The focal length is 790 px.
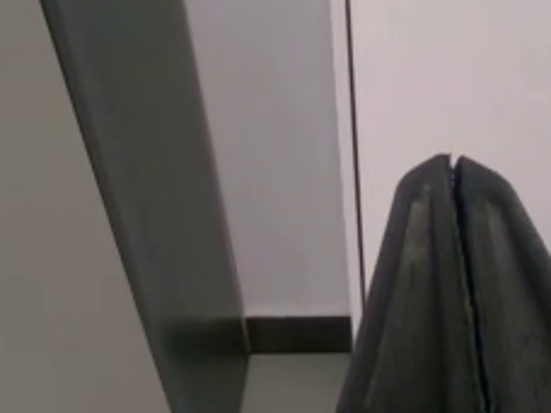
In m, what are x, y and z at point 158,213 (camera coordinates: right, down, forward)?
(-0.096, 0.007, 0.686)

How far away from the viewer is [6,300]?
2.189 feet

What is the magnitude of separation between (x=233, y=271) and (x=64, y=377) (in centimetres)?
29.8

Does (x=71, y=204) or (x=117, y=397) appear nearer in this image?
(x=71, y=204)

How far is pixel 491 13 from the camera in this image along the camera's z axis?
45.6cm

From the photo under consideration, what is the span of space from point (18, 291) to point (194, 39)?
29.8cm

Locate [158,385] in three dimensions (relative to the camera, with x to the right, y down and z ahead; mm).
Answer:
(-102, 161, 723)

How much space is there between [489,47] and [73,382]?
1.560 ft

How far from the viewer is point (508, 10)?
1.488ft

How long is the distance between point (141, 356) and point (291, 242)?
295 millimetres

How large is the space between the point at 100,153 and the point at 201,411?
1.160 ft

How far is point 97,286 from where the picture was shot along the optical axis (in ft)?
2.12

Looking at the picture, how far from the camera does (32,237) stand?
619 mm

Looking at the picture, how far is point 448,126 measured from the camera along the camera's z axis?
1.673 feet

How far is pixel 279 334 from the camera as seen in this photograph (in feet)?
3.41

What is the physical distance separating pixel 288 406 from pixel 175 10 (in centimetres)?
50.7

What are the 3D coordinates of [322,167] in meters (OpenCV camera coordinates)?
(0.054, -0.042, 0.867)

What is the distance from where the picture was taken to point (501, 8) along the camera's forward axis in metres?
0.45

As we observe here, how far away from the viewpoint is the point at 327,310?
3.316 feet
